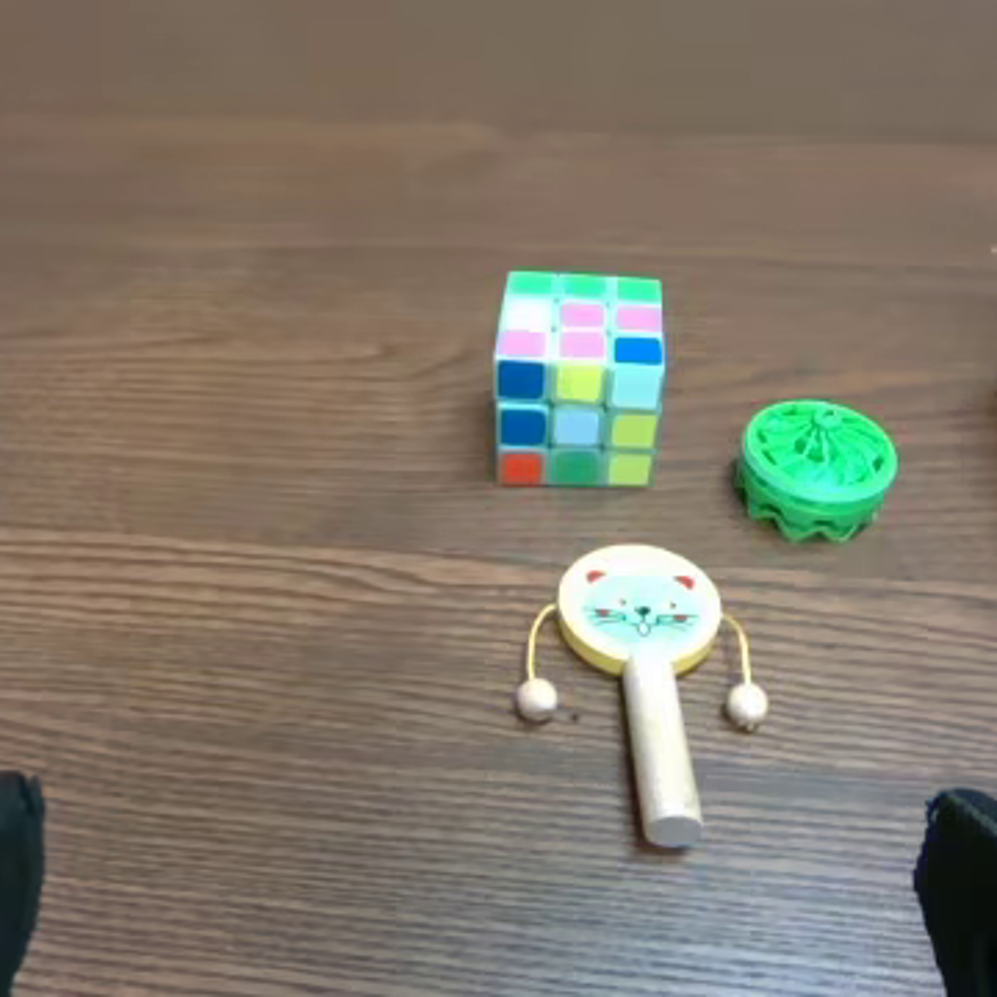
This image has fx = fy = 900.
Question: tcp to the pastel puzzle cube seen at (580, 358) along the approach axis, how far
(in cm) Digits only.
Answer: 21.6

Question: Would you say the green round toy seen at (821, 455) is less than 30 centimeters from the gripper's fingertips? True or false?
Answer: true

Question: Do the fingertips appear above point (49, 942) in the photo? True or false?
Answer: true

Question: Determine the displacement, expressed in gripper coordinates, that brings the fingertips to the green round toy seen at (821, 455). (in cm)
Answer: right by 11.5, down by 5.1, forward by 21.6

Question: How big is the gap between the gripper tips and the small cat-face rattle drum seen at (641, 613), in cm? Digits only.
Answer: 18.9

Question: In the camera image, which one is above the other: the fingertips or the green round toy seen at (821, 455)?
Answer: the green round toy seen at (821, 455)

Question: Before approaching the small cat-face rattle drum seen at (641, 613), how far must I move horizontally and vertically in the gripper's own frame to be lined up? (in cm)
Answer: right by 4.7, down by 8.2

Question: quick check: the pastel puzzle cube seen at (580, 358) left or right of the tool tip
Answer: right

